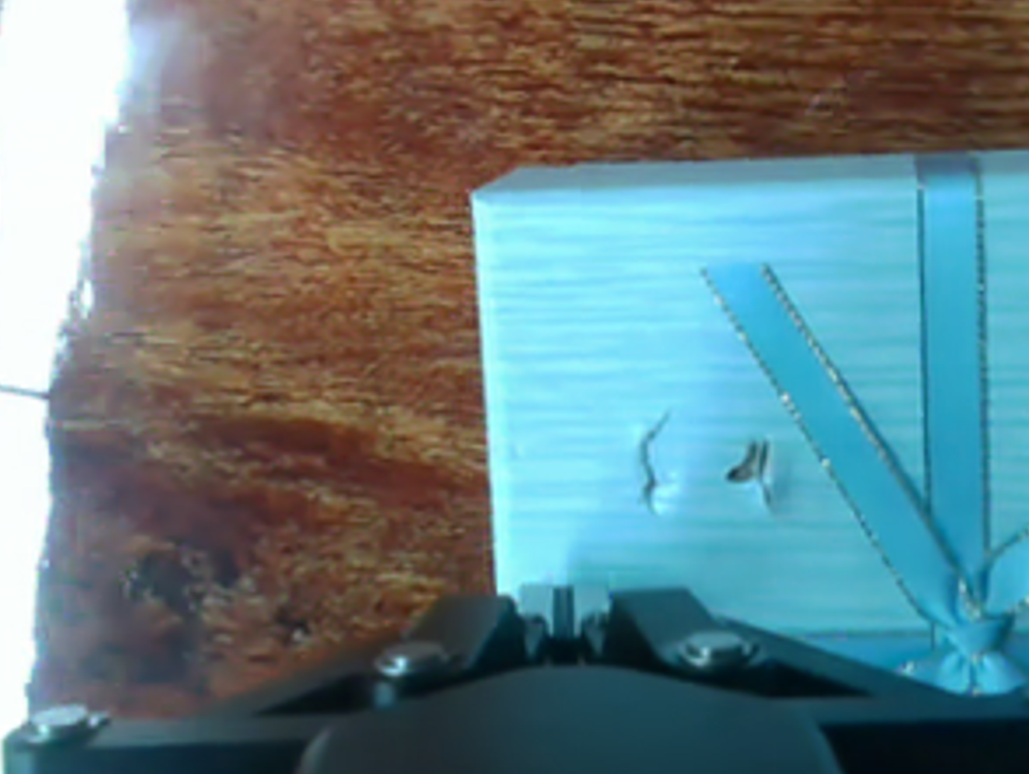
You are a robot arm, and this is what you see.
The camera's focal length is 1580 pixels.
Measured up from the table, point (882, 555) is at 9.1 cm.
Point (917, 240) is 8.8 cm above the table.
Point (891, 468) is 9.0 cm above the table.
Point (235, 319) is 0.0 cm above the table.
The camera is 32.7 cm above the table.
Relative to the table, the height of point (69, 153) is 0.0 cm.
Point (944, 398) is 8.8 cm above the table.
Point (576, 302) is 10.0 cm above the table.
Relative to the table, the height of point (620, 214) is 9.7 cm.
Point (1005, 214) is 8.5 cm above the table.
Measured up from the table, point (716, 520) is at 9.6 cm.
